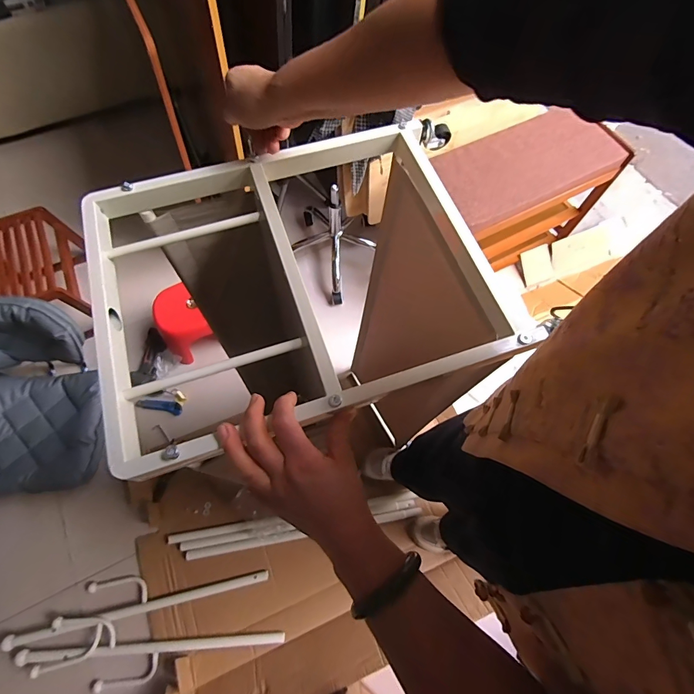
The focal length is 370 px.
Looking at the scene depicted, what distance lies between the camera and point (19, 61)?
1.625 m

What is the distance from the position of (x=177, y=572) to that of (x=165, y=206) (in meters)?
1.129

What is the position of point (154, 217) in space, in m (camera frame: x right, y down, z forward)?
(-0.249, -0.167, 0.484)

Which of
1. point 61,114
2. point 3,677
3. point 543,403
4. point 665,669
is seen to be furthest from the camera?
point 61,114

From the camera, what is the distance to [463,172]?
1124 millimetres

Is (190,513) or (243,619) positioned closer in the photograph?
(243,619)

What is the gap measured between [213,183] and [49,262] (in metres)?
1.423

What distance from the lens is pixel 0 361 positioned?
1.227m

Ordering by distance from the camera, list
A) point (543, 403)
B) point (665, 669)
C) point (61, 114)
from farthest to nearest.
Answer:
point (61, 114) → point (543, 403) → point (665, 669)

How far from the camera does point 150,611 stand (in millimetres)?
1097

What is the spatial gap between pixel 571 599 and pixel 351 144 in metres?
0.502

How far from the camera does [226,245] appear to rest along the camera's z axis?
0.591 m

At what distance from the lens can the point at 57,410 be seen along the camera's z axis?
1306 millimetres

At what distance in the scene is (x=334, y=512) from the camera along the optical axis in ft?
1.022

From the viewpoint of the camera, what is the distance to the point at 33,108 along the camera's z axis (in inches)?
70.49

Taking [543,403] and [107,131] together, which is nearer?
[543,403]

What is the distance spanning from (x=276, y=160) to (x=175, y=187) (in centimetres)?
12.8

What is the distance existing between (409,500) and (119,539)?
3.089ft

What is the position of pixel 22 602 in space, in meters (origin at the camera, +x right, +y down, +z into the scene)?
(-0.968, 0.762, 1.116)

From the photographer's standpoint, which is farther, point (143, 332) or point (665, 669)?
point (143, 332)

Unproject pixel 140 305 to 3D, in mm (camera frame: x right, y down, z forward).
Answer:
(-826, -168, 1498)

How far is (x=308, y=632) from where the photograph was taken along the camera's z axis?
1.066 m

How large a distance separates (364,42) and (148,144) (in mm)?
2357
